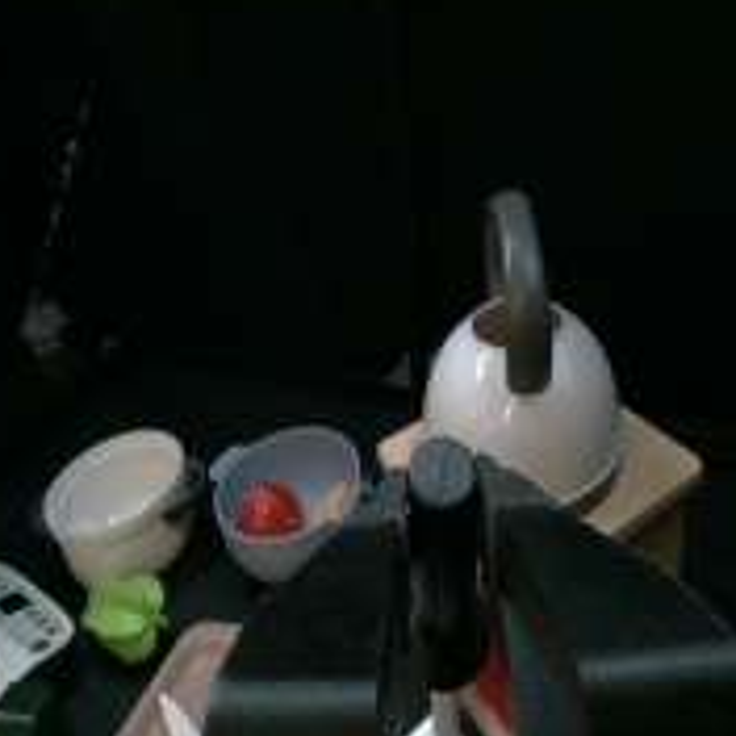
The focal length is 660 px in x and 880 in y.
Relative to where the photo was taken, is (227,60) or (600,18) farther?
(227,60)

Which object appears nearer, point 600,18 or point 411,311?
point 600,18

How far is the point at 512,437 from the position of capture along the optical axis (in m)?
0.353

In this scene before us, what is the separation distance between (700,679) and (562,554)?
0.089 ft

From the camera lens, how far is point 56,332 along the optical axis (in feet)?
3.184

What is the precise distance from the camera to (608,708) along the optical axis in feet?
0.228

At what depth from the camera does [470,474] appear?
0.128 m

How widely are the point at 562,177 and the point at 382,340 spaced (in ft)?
0.765

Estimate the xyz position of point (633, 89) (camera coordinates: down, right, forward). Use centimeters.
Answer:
(-15.8, 20.1, 49.1)

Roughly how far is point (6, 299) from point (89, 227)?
15.7 cm

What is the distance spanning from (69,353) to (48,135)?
21.8 cm

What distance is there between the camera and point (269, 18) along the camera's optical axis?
2.063ft

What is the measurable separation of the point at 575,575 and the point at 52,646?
19.68 inches

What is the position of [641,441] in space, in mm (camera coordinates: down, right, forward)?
(34, 171, 399)

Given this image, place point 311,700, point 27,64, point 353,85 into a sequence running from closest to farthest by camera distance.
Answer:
1. point 311,700
2. point 353,85
3. point 27,64

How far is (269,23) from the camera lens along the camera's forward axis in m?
0.631

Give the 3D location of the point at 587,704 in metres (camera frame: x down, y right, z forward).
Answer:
(0.028, 0.025, 0.071)

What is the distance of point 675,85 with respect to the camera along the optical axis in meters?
0.475

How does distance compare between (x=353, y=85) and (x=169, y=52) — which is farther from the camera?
(x=169, y=52)

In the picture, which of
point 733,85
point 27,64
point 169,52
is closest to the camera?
point 733,85

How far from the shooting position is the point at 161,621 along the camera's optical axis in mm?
504

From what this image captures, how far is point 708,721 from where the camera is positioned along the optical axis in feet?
0.224

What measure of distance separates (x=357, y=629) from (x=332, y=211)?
0.605 m
